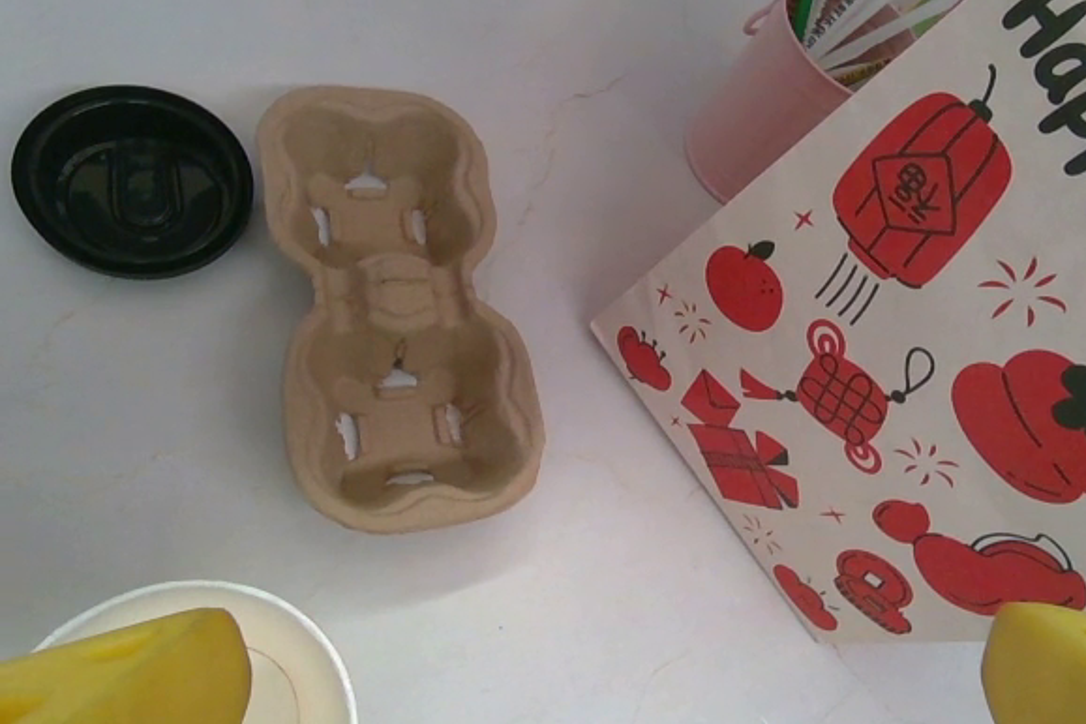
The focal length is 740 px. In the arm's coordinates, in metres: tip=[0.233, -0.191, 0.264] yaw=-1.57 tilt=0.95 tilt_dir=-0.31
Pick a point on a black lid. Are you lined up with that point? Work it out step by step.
Black lid: at (132, 179)
Going straight down, the gripper lands at: (379, 690)
Error right in the picture ≈ -0.137 m
Error up in the picture ≈ 0.211 m
Picture right, in the arm's axes = (cos(yaw), sin(yaw)) = (cos(-1.57), sin(-1.57)) = (0.001, -1.000)
Picture up, in the arm's axes = (-sin(yaw), cos(yaw)) = (1.000, 0.001)
Move = error right × picture right + error up × picture up = -0.137 × (0.001, -1.000) + 0.211 × (1.000, 0.001) = (0.211, 0.137) m
Target = tip + move = (0.233, -0.191) + (0.211, 0.137) = (0.444, -0.054) m
Distance to move = √(0.211² + 0.137²) = 0.252 m
Lined up (within 0.02 m)? 0.252 ≥ 0.02, so no
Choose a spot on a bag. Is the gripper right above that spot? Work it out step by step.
Bag: at (923, 351)
Going straight down, the gripper lands at: (379, 690)
Error right in the picture ≈ 0.145 m
Error up in the picture ≈ 0.101 m
Picture right, in the arm's axes = (cos(yaw), sin(yaw)) = (cos(-1.57), sin(-1.57)) = (0.001, -1.000)
Picture up, in the arm's axes = (-sin(yaw), cos(yaw)) = (1.000, 0.001)
Move = error right × picture right + error up × picture up = 0.145 × (0.001, -1.000) + 0.101 × (1.000, 0.001) = (0.101, -0.145) m
Target = tip + move = (0.233, -0.191) + (0.101, -0.145) = (0.334, -0.336) m
Distance to move = √(0.101² + (-0.145)²) = 0.177 m
Lined up (within 0.02 m)? 0.177 ≥ 0.02, so no
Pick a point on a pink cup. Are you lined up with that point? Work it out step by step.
Pink cup: at (777, 94)
Going straight down, the gripper lands at: (379, 690)
Error right in the picture ≈ 0.164 m
Error up in the picture ≈ 0.296 m
Picture right, in the arm's axes = (cos(yaw), sin(yaw)) = (cos(-1.57), sin(-1.57)) = (0.001, -1.000)
Picture up, in the arm's axes = (-sin(yaw), cos(yaw)) = (1.000, 0.001)
Move = error right × picture right + error up × picture up = 0.164 × (0.001, -1.000) + 0.296 × (1.000, 0.001) = (0.296, -0.164) m
Target = tip + move = (0.233, -0.191) + (0.296, -0.164) = (0.529, -0.355) m
Distance to move = √(0.296² + (-0.164)²) = 0.338 m
Lined up (within 0.02 m)? 0.338 ≥ 0.02, so no
